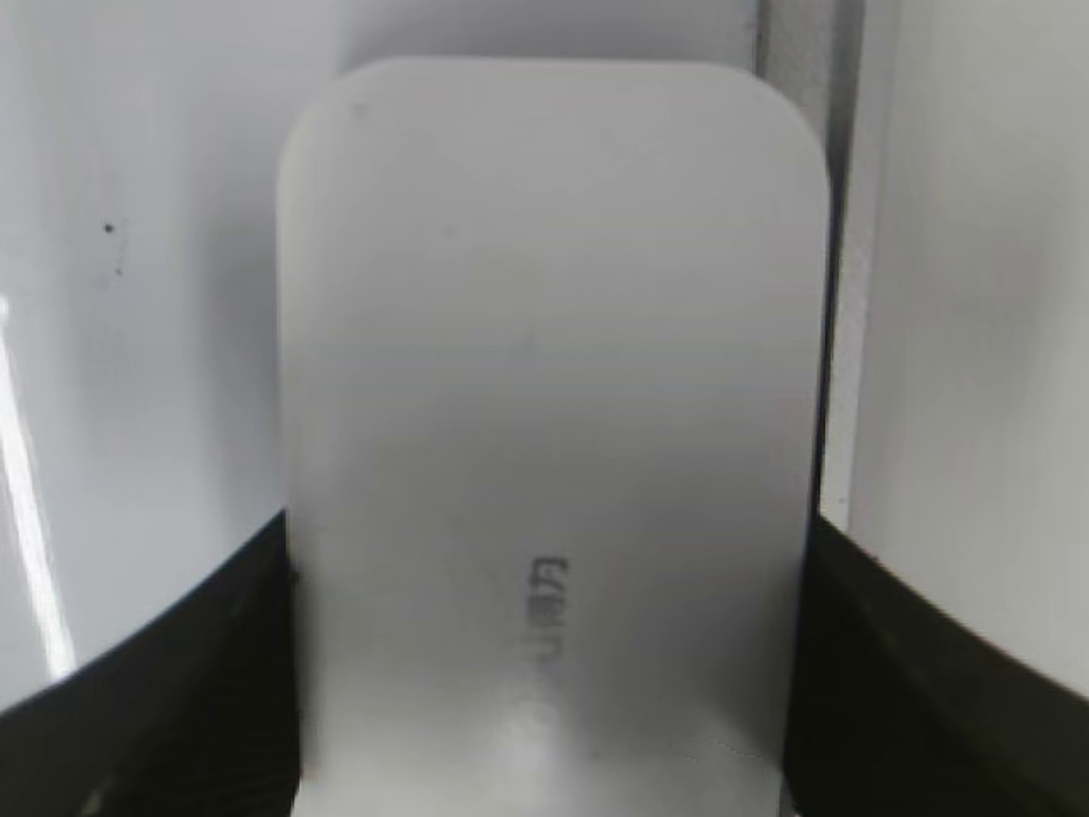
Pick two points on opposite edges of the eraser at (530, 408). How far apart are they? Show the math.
Real size ≈ 6.0 cm
Edges: (281, 408), (815, 408)
Size in the image = 815 - 281 = 534 px
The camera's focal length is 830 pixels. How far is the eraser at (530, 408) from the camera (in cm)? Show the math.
Depth = focal length * real size / size in the image = 830 * 6.0 / 534 = 9.3 cm
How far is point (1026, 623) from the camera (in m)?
0.155
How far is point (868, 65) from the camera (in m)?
0.129
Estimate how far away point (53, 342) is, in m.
0.137
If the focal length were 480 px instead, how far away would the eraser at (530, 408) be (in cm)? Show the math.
Depth = focal length * real size / size in the image = 480 * 6.0 / 534 = 5.4 cm
